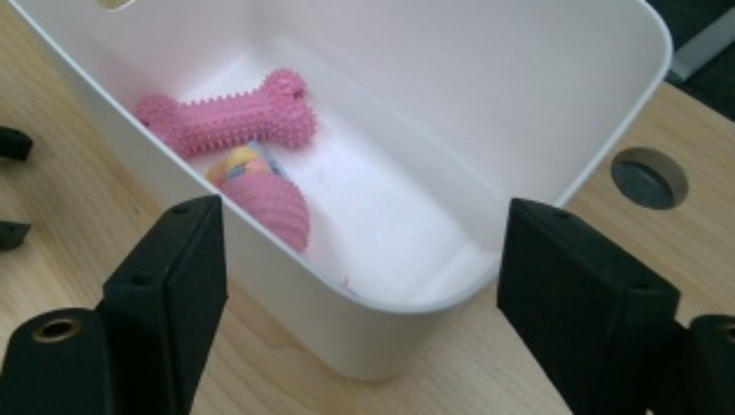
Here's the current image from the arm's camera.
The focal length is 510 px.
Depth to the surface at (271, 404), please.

The depth is 26.6 centimeters.

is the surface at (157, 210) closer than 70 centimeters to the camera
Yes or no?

Yes.

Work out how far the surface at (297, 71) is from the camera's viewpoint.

Somewhere near 37.3 centimeters.

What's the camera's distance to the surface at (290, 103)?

The surface at (290, 103) sits about 32.8 centimeters away.

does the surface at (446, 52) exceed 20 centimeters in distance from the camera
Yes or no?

Yes.

